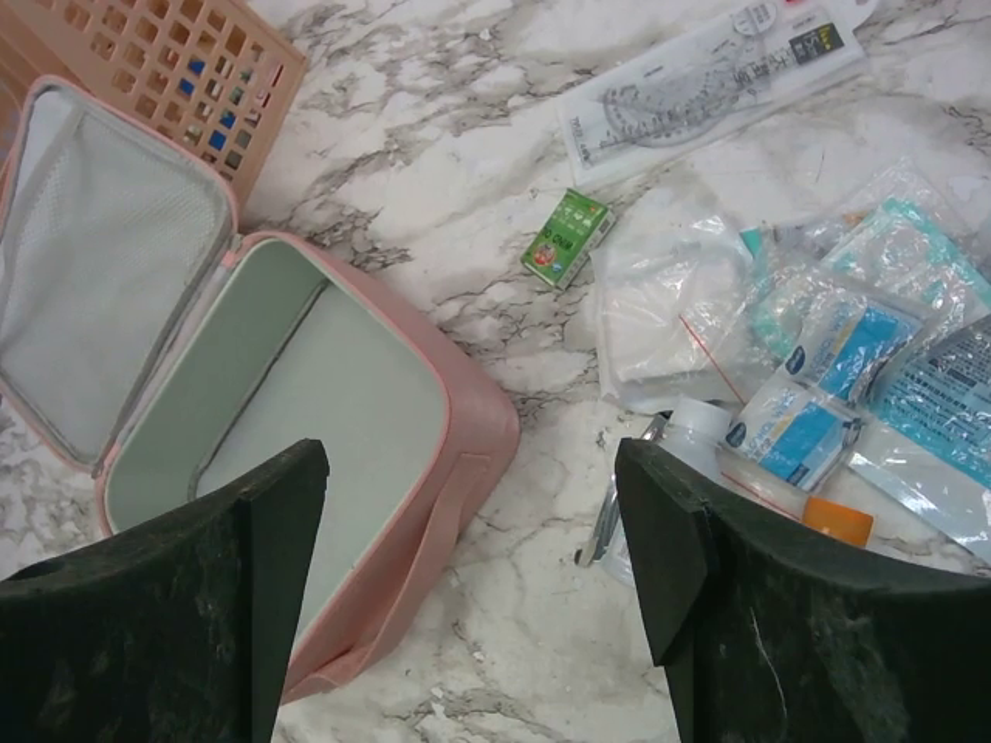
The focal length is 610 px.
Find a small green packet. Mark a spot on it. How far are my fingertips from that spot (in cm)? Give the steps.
Where the fingertips would meet: at (470, 449), depth ≈ 14.9 cm
Small green packet: at (579, 223), depth ≈ 37.6 cm
Ahead = object depth - fingertip depth = 37.6 - 14.9 = 22.7 cm
Right of the fingertips ≈ 5.7 cm
Down from the fingertips ≈ -11.1 cm
Straight-line distance = √(ahead² + right² + down²) = √(22.7² + 5.7² + (-11.1)²) = 25.9 cm
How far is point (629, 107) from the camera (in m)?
0.398
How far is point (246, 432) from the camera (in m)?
0.486
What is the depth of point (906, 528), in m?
0.288
